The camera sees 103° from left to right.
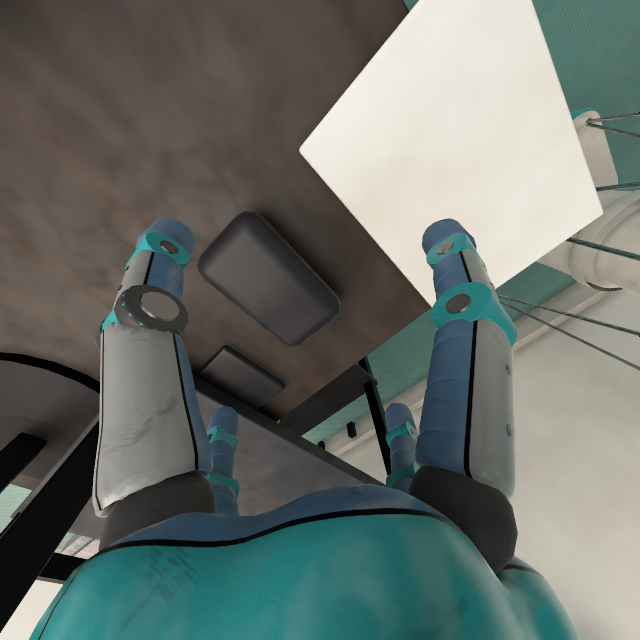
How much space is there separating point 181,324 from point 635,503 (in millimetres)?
1136

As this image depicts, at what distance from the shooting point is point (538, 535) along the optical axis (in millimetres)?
732

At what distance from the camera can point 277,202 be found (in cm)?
17.1

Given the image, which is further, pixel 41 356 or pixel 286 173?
pixel 41 356

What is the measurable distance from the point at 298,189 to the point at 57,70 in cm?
13.8

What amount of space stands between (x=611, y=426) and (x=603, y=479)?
0.160 m

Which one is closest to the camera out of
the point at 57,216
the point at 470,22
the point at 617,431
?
the point at 470,22

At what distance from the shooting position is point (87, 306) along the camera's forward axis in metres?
0.205

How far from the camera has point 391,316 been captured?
222 mm

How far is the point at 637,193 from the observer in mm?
407

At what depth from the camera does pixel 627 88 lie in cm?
73.5

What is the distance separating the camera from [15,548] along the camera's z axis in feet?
0.364

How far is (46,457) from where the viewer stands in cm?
27.1

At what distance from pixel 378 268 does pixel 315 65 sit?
12.6 centimetres

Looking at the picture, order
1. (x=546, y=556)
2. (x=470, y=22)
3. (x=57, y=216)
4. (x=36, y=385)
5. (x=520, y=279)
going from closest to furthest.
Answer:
1. (x=470, y=22)
2. (x=57, y=216)
3. (x=36, y=385)
4. (x=546, y=556)
5. (x=520, y=279)

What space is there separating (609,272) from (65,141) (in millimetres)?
703

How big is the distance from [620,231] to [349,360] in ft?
1.704

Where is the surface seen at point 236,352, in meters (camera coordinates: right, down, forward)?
(-0.076, 0.030, 0.229)

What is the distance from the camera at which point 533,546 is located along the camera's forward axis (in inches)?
28.58

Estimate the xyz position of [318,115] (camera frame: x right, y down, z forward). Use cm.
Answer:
(-0.1, -12.1, 14.8)

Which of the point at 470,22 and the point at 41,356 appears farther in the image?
the point at 41,356

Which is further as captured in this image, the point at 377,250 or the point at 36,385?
the point at 36,385

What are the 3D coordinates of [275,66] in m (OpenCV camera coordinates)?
(-0.024, -0.138, 0.137)
